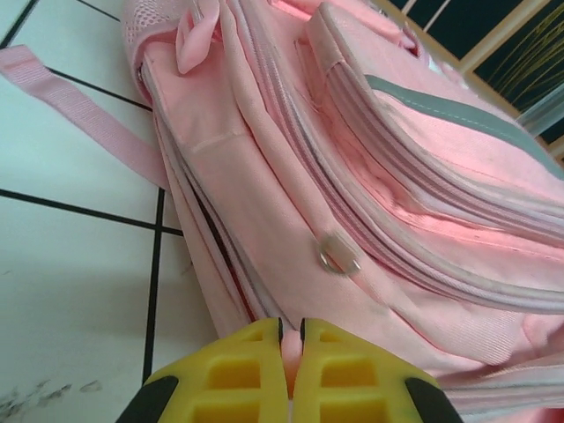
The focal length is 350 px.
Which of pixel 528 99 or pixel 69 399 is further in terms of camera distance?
pixel 528 99

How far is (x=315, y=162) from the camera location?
0.14m

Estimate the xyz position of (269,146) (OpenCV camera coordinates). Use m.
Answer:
(-0.005, -0.027, 0.142)

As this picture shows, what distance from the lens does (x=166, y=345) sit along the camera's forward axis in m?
0.16

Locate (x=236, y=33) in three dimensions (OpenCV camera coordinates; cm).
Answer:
(-2.0, -8.3, 16.0)

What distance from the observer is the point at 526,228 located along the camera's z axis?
0.17 meters

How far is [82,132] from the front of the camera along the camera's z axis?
201 mm

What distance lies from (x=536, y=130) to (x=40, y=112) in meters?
0.91

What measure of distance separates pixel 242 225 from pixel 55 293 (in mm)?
84

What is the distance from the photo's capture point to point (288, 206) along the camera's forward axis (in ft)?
0.44

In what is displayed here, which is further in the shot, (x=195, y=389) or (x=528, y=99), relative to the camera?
(x=528, y=99)

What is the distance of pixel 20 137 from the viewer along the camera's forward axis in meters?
0.18

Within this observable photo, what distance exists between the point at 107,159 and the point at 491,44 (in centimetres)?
69.1

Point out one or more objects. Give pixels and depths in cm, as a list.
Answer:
- pink strap (80, 115): 20.7 cm

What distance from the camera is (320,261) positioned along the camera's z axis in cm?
12.3

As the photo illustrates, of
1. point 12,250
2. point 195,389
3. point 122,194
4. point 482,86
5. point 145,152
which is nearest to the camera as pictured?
point 195,389

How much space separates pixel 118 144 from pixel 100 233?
66mm

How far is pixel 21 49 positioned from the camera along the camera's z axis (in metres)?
0.21
